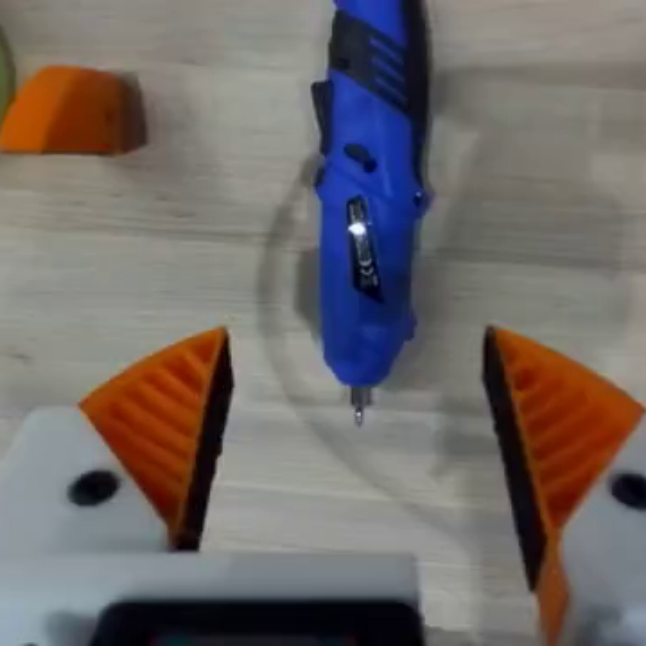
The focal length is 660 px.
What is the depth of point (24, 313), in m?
0.374
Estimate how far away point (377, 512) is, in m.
0.389
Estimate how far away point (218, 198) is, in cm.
35.2
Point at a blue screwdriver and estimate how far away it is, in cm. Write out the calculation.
Position in the image: (372, 96)
Edges: (322, 212), (424, 212)
Apparent size = 424 - 322 = 102 px
Real size ≈ 4.9 cm
Distance from the camera = focal length × real size / apparent size = 660 × 4.9 / 102 = 31.7 cm
